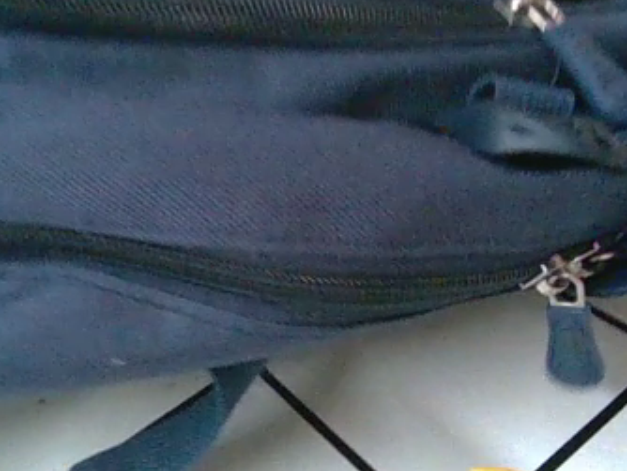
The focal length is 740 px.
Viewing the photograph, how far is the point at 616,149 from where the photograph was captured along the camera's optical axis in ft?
0.55

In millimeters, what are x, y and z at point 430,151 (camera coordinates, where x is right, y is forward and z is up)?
(24, 155, 17)

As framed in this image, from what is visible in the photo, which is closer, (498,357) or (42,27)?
(42,27)

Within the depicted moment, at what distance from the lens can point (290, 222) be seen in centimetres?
14.2

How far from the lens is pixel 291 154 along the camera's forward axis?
0.14m

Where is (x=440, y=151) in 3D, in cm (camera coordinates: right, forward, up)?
(2.6, 15.6, 1.7)

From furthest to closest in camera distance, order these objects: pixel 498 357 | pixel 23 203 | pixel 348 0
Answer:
pixel 498 357, pixel 348 0, pixel 23 203

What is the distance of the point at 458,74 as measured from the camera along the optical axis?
16.6 centimetres

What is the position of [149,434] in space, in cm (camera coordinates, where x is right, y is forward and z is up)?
(-5.3, 23.3, -6.4)

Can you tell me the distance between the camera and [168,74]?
0.15 meters

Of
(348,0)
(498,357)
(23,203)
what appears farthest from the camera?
(498,357)

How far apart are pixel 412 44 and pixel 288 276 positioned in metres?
0.06

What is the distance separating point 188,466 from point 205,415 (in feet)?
0.05

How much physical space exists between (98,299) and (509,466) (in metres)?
0.14

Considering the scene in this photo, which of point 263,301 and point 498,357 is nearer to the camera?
point 263,301

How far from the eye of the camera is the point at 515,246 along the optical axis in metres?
0.17

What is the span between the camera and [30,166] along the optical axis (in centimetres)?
13.1

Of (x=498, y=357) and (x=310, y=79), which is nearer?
(x=310, y=79)

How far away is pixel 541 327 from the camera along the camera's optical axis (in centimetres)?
26.4

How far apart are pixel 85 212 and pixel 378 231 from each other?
2.24 inches

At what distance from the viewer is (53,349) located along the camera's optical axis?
0.472 ft

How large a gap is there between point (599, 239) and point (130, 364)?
4.41 inches
